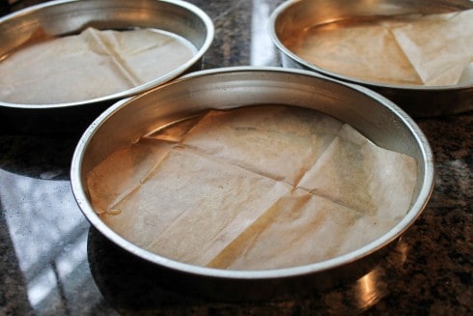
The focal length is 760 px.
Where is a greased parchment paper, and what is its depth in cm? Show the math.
Position in the image: (252, 190)
Edges: (90, 193), (414, 185)
Span in pixels = √((414 − 90)² + (193 − 185)²) = 324 px
Physical span ≈ 22.0 cm
Depth = focal length × physical span / span in pixels = 760 × 22.0 / 324 = 51.6 cm
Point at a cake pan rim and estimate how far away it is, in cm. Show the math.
Position in the image: (256, 272)
Edges: (73, 194), (430, 191)
Span in pixels = √((430 − 73)² + (194 − 191)²) = 357 px
Physical span ≈ 20.2 cm
Depth = focal length × physical span / span in pixels = 760 × 20.2 / 357 = 43.0 cm
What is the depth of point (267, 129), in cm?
57.8
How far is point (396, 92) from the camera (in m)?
0.553
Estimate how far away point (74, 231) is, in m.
0.500
